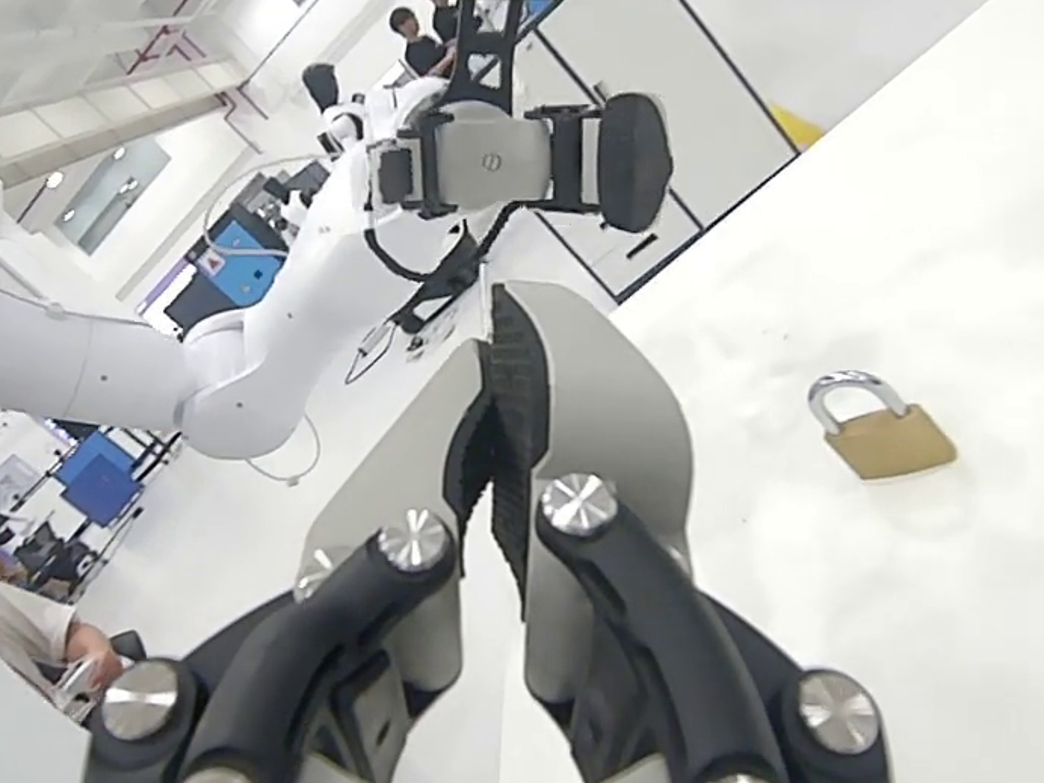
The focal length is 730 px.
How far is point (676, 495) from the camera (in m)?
0.094
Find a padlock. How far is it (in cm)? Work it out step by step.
Location: (895, 439)
Endpoints: (844, 461), (904, 401)
Apparent span = sqrt((904 - 844)^2 + (461 - 401)^2) = 85 px
Physical span ≈ 3.9 cm
Distance from the camera = focal length * physical span / apparent span = 730 * 3.9 / 85 = 33.5 cm
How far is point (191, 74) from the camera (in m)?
5.948
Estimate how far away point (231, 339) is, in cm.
60.6
